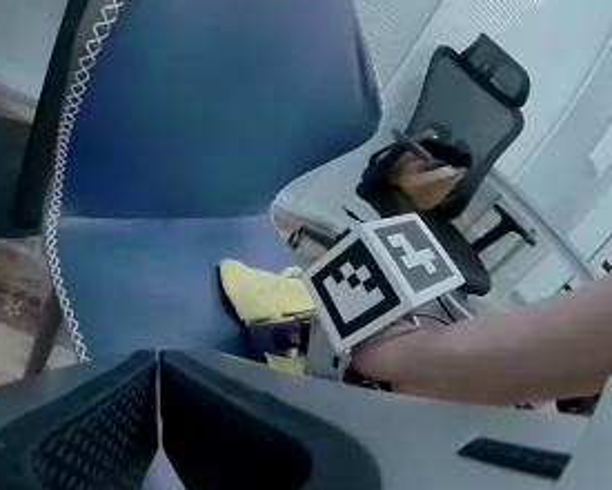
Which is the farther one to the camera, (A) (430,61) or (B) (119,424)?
(A) (430,61)

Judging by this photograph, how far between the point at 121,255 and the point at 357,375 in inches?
9.45

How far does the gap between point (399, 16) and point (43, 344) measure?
1496 mm

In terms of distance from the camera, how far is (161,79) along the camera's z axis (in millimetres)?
236

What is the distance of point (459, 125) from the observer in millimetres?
1393

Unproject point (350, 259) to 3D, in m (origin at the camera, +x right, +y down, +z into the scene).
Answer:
(0.030, 0.010, 0.243)

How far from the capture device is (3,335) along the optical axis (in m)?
0.467

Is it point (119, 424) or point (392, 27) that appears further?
point (392, 27)

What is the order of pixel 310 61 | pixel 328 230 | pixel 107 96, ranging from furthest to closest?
1. pixel 328 230
2. pixel 310 61
3. pixel 107 96

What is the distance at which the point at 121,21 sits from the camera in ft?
0.497

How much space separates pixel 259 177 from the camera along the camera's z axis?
1.510 ft

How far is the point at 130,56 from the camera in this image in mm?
191

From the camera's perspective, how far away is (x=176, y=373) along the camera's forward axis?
0.313 feet

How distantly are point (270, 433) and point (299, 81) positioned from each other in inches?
15.21

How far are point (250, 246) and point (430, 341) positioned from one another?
0.999 feet

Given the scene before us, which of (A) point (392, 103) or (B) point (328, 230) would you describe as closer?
(A) point (392, 103)

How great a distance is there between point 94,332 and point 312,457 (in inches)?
9.83

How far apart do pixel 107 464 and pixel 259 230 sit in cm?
45.6

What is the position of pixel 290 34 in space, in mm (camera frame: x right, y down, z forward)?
(-2, -224, 333)

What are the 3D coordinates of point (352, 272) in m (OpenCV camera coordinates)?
(0.031, 0.018, 0.242)

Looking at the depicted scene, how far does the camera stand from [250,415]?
0.077m

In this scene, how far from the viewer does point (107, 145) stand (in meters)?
0.246

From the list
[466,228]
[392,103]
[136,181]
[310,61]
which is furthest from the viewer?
[466,228]
